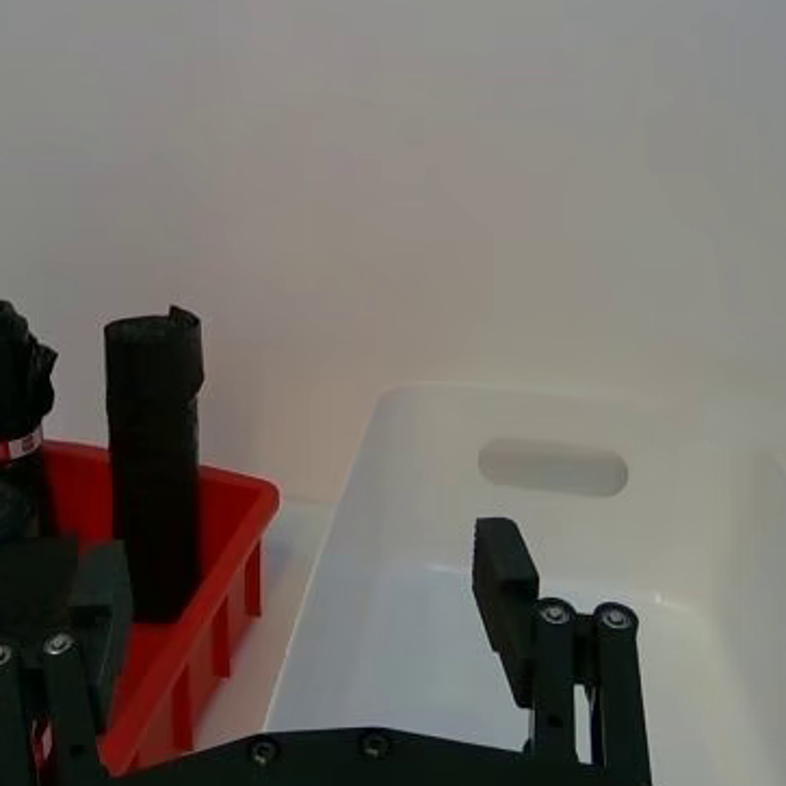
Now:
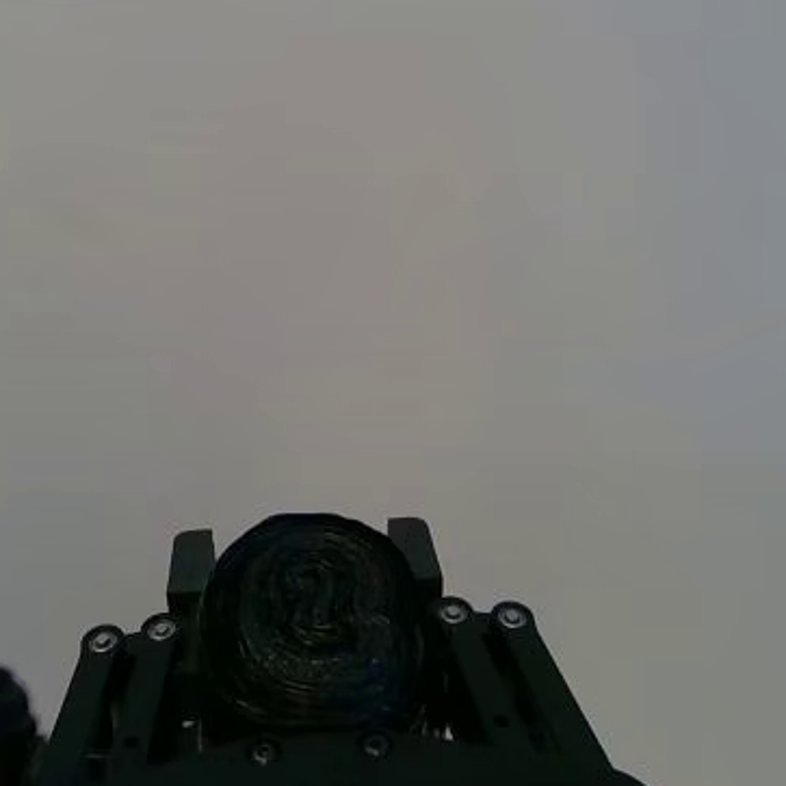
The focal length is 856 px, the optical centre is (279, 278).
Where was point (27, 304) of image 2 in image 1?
out of view
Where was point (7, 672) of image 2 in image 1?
[2, 300]
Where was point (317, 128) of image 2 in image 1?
out of view
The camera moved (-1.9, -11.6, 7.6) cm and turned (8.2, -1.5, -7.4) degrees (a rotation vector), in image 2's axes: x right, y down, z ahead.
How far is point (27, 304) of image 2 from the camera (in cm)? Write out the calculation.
Match in image 1: out of view, so can't triangulate
Depth by eye ≈ 48.3 cm
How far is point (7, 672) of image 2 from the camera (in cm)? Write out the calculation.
Match in image 1: (2, 300)
Lens distortion: small
Without the rotation = (2, 300) rotated by (-8.2, 1.5, 7.4) degrees = (15, 388)
Disparity in y = 388 - 672 = -284 px
Pixels from centre = 388 - 278 = 110 px
Depth = (focal length * move down - pixels from centre * move ahead) / disparity = (856 * (-11.6) - 110 * 7.6) / (-284) = (-9929.6 - 836) / (-284) = -10765.6 / (-284) = 37.9 cm
